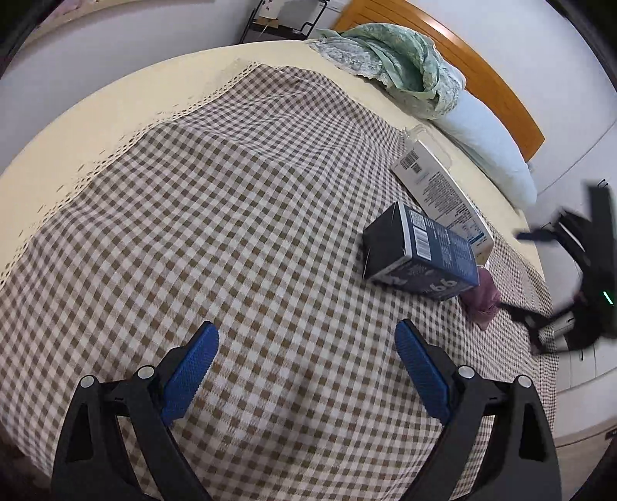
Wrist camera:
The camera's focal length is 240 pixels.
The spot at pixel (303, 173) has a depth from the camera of 26.3 cm.
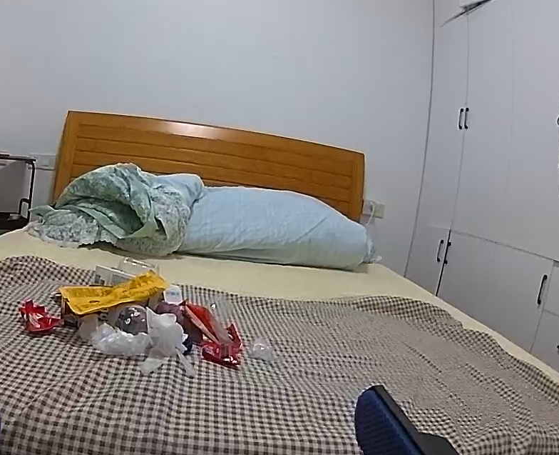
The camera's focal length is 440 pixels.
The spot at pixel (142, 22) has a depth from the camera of 217.7 cm.
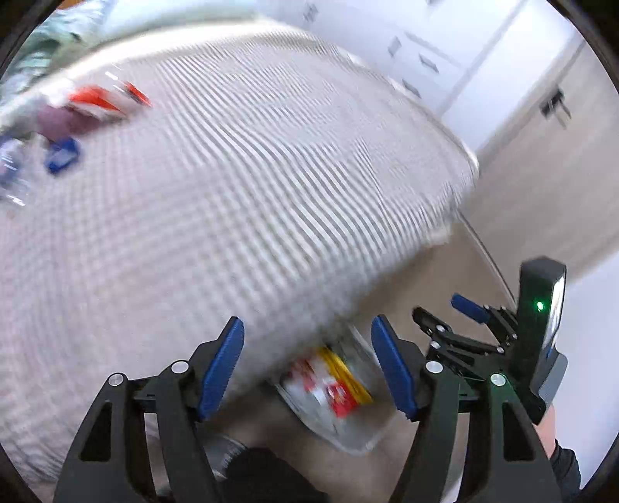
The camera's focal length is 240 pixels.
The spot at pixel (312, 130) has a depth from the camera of 24.6 cm.
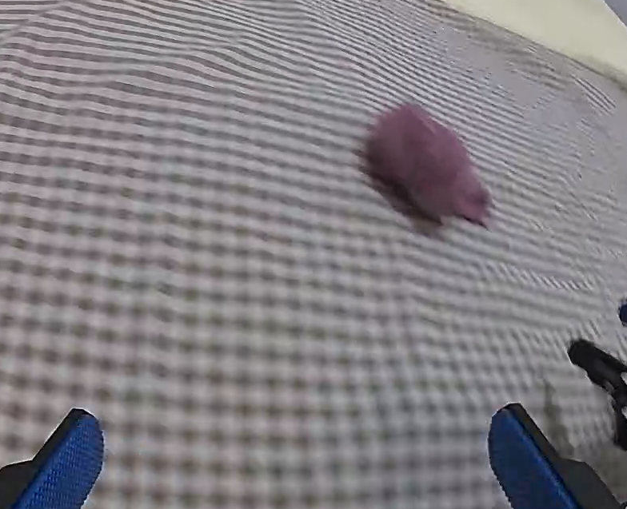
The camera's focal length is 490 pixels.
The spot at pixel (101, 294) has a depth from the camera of 20.6 cm.
